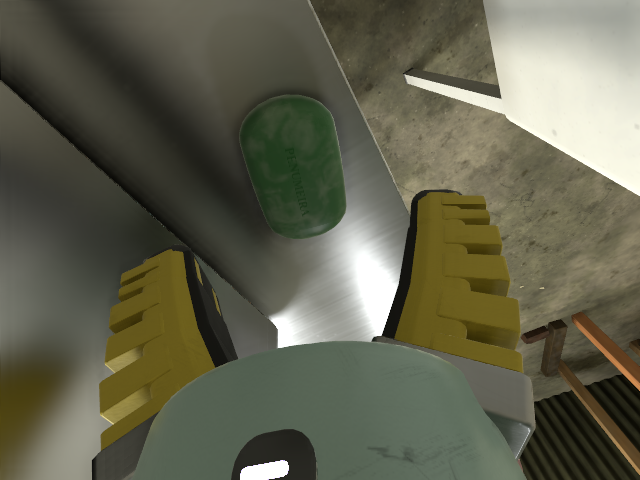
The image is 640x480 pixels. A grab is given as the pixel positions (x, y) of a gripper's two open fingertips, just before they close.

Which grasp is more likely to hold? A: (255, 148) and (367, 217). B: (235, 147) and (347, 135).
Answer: B

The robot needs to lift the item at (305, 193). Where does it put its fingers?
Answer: [[238, 179], [356, 154]]

